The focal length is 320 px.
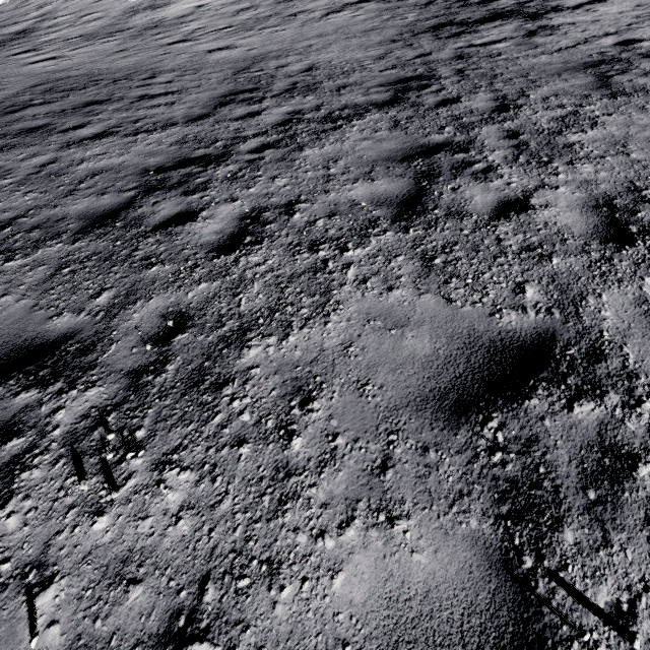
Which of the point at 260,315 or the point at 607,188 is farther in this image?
the point at 607,188

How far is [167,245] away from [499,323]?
3647mm

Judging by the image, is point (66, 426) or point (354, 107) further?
point (354, 107)

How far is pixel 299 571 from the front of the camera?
1716 millimetres

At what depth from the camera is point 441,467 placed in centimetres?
199

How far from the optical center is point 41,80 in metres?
11.0

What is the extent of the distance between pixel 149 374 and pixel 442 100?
7.46 metres

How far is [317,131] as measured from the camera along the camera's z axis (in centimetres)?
602

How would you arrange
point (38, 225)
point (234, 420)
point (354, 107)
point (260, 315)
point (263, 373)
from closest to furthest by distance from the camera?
point (234, 420)
point (263, 373)
point (260, 315)
point (38, 225)
point (354, 107)

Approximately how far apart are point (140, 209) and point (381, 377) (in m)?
4.19

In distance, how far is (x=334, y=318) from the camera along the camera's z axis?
2859mm

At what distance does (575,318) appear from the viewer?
265cm

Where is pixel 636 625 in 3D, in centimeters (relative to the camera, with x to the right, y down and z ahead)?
(142, 137, 149)

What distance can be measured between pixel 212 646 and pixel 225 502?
0.62 meters

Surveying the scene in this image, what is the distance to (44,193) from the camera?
5246 millimetres

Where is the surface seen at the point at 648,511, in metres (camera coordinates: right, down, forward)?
(1.75, 1.01, 1.76)

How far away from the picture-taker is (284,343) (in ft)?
8.90

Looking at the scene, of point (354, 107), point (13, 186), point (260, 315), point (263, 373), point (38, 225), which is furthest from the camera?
point (354, 107)

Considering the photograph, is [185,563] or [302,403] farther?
[302,403]

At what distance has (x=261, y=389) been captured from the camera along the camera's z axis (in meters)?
2.44

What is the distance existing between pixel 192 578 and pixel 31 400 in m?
1.95

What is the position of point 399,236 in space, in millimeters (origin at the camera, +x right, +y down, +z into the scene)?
(829, -987, 3609)

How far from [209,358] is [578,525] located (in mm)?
2617
